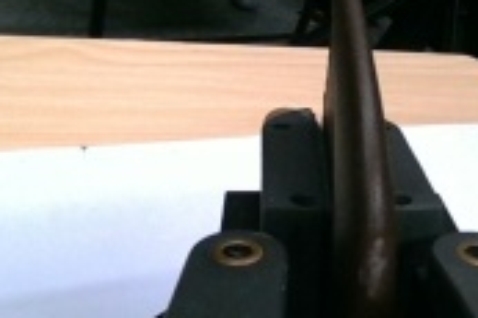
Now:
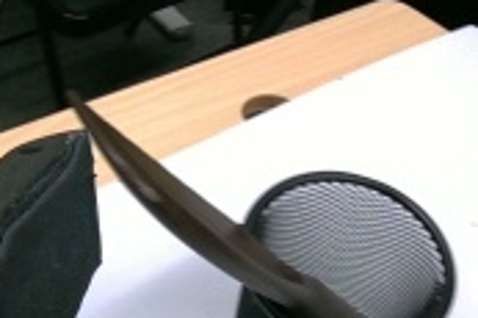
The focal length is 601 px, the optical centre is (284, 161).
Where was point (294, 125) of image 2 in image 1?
hidden
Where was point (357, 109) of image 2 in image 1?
hidden
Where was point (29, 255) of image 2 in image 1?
on the gripper
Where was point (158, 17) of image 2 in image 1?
out of view
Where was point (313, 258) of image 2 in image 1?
out of view
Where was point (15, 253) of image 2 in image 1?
on the gripper
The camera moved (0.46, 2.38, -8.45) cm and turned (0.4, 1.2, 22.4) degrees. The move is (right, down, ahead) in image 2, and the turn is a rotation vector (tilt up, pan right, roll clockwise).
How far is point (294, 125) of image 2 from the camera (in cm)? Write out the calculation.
Match in image 1: hidden, so can't triangulate
Estimated depth ~ 44.7 cm
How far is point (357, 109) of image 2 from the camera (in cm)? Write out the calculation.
Match in image 1: hidden, so can't triangulate
Estimated depth ~ 47.3 cm
